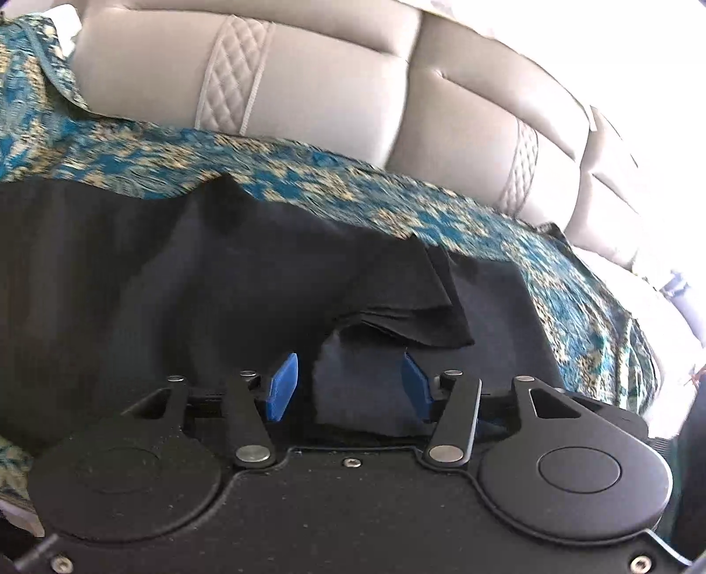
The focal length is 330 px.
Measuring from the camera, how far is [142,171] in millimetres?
324

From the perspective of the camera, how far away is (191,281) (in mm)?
231

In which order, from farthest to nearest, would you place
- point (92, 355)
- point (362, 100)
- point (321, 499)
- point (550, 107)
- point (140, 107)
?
point (550, 107) → point (362, 100) → point (140, 107) → point (92, 355) → point (321, 499)

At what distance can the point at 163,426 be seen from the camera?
0.065 m

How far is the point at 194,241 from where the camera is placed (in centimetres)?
25.3

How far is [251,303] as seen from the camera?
0.786 feet

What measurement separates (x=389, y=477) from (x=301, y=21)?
0.680 meters

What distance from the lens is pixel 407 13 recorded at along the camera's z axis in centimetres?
52.2

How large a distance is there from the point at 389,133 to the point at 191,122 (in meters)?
0.379

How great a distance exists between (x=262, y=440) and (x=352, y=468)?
21 millimetres

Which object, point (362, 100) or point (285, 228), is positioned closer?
point (285, 228)

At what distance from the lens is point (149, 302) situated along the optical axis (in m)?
0.204

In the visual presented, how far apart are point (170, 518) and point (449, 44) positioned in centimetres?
82.1

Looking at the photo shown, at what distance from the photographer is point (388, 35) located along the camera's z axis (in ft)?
1.760

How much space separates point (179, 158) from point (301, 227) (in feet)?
0.756

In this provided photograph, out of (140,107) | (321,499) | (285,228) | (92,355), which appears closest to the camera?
(321,499)

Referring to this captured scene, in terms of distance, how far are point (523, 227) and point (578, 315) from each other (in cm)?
32.8

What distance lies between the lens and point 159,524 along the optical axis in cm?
3.7

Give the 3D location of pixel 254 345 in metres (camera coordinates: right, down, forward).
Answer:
(-0.068, 0.044, 0.220)

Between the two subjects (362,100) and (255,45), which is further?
(362,100)

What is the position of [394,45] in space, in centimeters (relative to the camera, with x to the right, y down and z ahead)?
(8.7, -48.8, 55.4)

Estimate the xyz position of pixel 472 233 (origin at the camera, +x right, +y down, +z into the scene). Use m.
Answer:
(0.188, -0.074, 0.490)

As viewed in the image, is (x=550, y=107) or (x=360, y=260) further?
(x=550, y=107)
